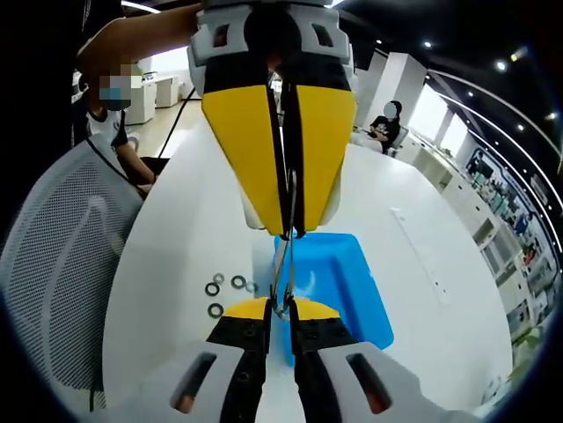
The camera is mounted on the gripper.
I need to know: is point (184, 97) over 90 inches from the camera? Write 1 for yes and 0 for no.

1

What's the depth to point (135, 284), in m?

0.175

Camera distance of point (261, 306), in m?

0.093

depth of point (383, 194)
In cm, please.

49.7

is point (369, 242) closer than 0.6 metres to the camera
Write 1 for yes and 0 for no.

1

